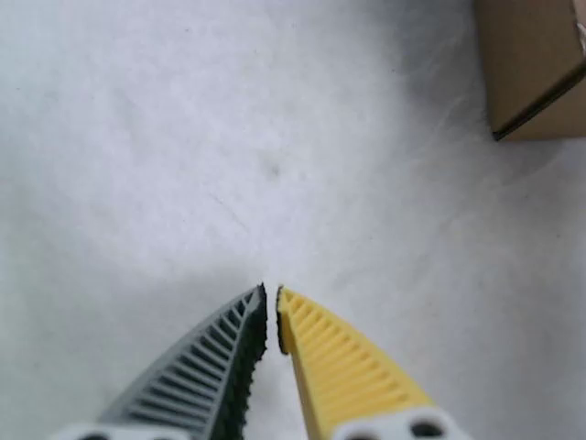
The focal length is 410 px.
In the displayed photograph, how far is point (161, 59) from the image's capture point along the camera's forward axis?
0.17 meters

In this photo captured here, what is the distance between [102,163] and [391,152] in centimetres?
11.2

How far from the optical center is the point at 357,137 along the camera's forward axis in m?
0.16

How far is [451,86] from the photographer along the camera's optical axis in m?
0.16

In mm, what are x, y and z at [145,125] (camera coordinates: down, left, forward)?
(-38, 59, 162)

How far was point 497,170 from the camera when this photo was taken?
15.4 cm

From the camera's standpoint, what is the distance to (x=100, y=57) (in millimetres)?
167

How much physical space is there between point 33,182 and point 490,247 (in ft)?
0.57

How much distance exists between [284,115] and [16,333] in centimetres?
12.8

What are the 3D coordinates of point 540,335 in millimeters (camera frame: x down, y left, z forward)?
(40, -86, 145)

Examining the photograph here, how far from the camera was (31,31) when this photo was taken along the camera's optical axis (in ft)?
0.56

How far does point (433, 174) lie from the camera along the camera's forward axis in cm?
15.5

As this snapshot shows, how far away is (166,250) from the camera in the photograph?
154 mm

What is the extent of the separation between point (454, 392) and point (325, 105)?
11.4 cm

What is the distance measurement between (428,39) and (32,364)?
0.19 m

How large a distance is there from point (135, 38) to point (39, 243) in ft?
0.29

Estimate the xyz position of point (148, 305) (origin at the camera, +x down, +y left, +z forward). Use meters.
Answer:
(0.031, 0.053, 0.151)

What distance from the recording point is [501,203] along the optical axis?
0.15 meters
